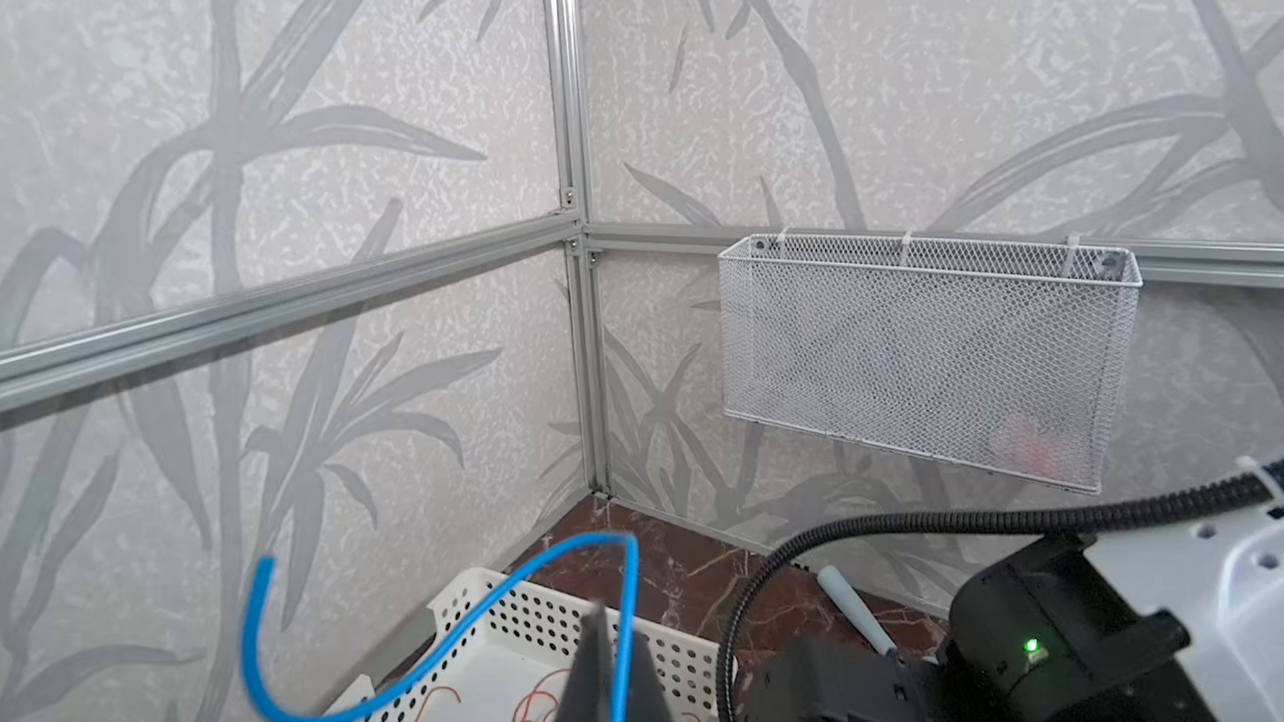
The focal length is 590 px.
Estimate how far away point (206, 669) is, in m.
0.513
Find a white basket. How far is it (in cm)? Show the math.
Location: (932, 348)
Edges: (898, 450), (936, 238)
Size in the image = sqrt((936 - 898)^2 + (450 - 238)^2) = 215 px
True size: about 20.0 cm
Depth = focal length * true size / size in the image = 590 * 20.0 / 215 = 54.9 cm
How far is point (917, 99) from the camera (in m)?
0.594
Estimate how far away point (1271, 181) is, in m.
0.474
